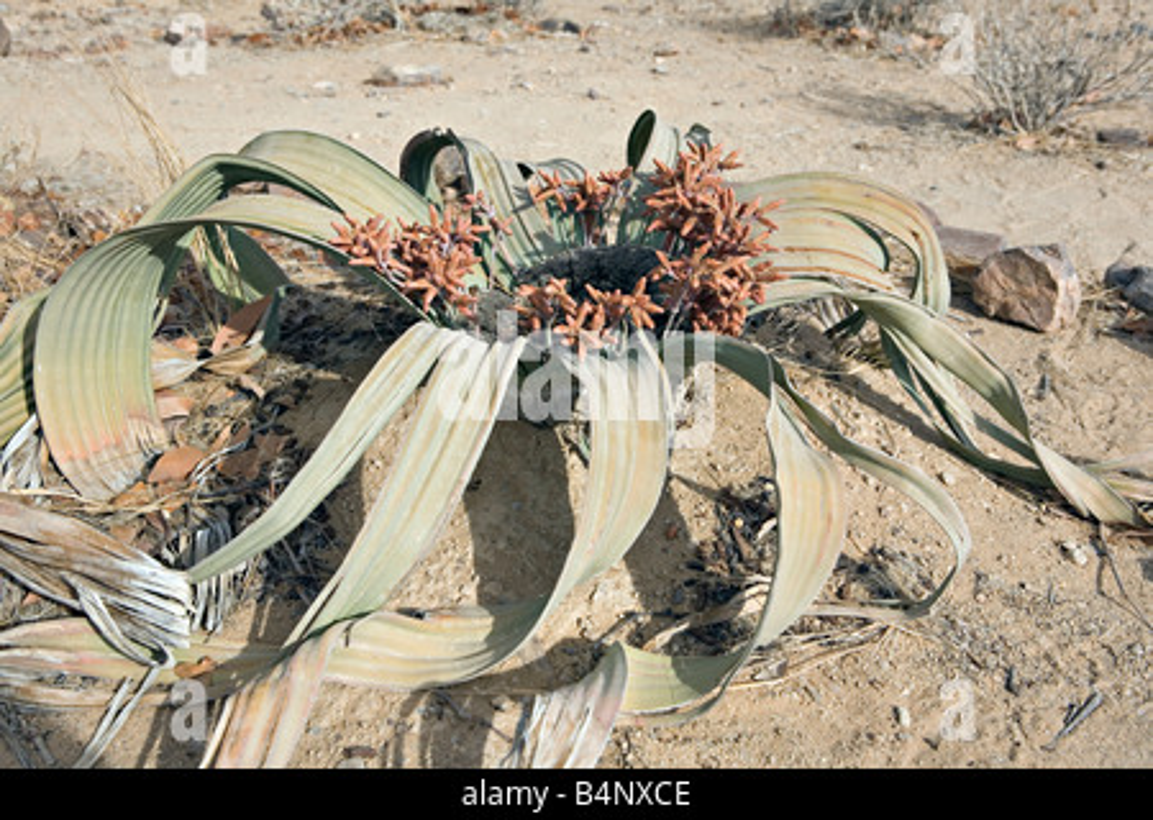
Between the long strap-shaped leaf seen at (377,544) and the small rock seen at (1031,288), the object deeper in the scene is the small rock.
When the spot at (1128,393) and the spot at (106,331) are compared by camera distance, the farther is the spot at (1128,393).
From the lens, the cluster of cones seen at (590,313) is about 1.2 meters away.
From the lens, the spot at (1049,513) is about 1.3 meters away.
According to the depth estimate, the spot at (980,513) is 1.3 meters from the camera.
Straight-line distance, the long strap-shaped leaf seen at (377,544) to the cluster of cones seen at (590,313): 0.3 meters.
